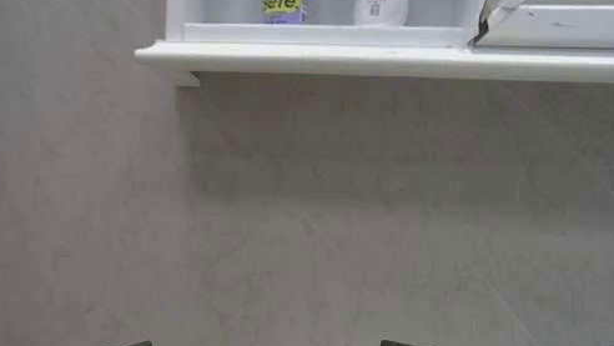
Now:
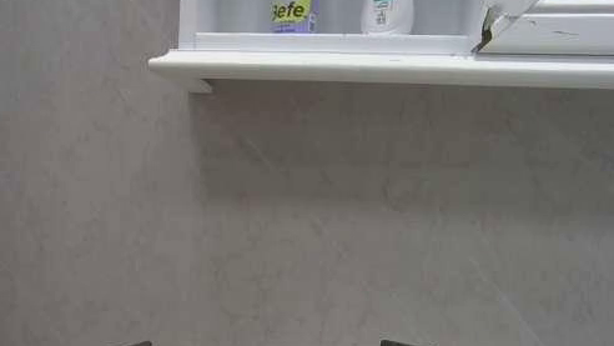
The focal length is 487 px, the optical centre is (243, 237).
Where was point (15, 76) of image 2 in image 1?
out of view
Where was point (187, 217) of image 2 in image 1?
[175, 215]
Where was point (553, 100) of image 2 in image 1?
[548, 95]
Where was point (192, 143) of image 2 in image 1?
[180, 138]
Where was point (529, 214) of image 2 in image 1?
[524, 210]
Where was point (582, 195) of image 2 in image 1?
[576, 191]
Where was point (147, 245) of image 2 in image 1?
[134, 244]
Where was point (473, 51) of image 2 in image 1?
[470, 44]
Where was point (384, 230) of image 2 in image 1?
[378, 227]
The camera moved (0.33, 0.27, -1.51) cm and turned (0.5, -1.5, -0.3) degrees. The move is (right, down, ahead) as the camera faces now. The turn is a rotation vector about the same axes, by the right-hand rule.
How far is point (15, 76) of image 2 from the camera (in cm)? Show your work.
Same point in image 1: out of view, so can't triangulate
Depth ≈ 59.5 cm
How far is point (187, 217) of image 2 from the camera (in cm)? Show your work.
Same point in image 1: (175, 215)
Lens distortion: small
Without the rotation = (175, 215) rotated by (-0.5, 1.5, 0.3) degrees = (188, 219)
Parallax in y = 219 - 217 = 2 px, too small to triangulate
Depth ≈ 58.1 cm
